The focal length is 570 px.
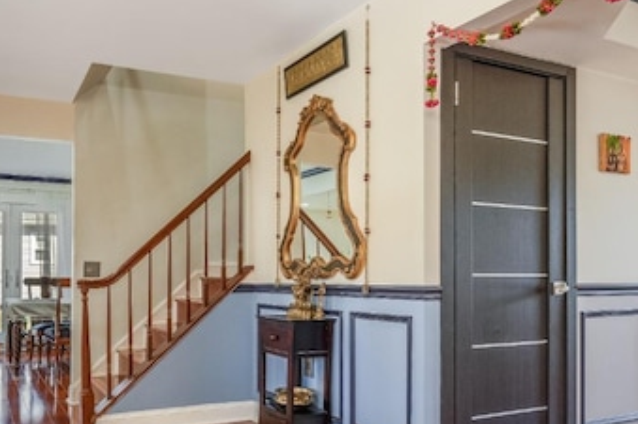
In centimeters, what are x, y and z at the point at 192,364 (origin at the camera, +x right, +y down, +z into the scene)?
(-94, 113, 404)

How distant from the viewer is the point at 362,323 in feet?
10.5

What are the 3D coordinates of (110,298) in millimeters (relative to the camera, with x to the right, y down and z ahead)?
(-1539, 635, 3981)

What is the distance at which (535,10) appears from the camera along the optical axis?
2.65m

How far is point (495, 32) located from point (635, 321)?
2046mm

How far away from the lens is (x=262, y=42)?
3737 mm

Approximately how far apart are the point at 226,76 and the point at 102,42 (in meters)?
1.01

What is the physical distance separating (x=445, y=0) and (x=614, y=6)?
718 millimetres

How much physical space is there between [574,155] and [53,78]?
356cm

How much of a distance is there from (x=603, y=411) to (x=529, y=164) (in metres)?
1.53

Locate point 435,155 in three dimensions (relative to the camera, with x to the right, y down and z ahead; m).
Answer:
(0.55, -0.26, 2.91)

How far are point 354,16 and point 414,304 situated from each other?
1.66m

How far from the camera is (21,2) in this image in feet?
9.99

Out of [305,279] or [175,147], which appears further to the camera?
[175,147]

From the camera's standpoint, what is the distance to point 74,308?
4.51 metres

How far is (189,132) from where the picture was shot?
192 inches

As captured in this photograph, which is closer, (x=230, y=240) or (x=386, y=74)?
(x=386, y=74)

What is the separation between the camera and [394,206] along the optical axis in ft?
9.91

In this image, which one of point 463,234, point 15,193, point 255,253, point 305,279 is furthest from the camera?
point 15,193

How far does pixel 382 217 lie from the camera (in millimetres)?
3095

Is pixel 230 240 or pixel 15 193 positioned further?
pixel 15 193

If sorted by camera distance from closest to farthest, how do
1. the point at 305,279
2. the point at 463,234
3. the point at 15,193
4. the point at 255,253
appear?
the point at 463,234, the point at 305,279, the point at 255,253, the point at 15,193

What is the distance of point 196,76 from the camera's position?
4269 mm
